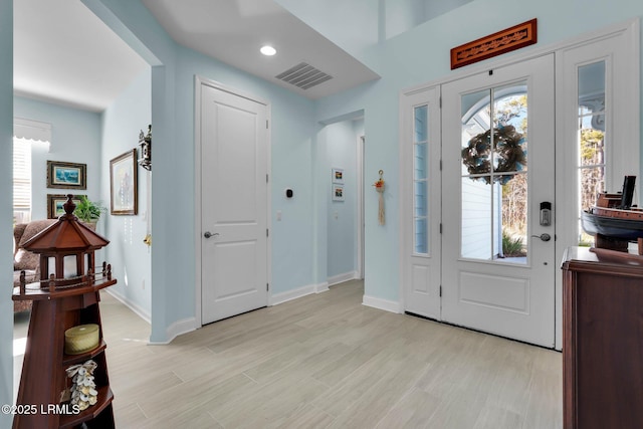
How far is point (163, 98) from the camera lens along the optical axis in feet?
8.27

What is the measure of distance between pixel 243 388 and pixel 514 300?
2267mm

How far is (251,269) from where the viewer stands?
3338mm

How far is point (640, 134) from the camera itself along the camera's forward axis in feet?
6.73

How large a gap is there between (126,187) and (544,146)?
171 inches

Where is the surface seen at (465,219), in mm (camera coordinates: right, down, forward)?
(1348, 47, 2830)

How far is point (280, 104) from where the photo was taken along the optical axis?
367 cm

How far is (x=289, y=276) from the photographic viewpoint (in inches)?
148

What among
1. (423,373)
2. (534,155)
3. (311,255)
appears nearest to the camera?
(423,373)

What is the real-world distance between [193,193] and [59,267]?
163 cm

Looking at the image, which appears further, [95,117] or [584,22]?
[95,117]

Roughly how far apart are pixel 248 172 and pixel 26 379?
7.92ft

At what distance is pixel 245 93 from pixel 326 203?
5.65 feet

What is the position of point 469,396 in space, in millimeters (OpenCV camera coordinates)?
(898, 1102, 1834)

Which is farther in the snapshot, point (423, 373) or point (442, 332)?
point (442, 332)

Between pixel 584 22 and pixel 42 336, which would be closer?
pixel 42 336

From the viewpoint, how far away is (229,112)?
3148 mm

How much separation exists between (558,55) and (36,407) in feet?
12.4

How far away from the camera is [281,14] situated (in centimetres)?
233

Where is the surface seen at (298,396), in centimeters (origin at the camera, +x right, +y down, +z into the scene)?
(-14, 111, 184)

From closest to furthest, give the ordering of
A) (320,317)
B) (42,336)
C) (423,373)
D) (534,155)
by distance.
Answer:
(42,336)
(423,373)
(534,155)
(320,317)

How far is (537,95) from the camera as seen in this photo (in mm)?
2463

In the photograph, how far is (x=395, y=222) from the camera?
3305mm
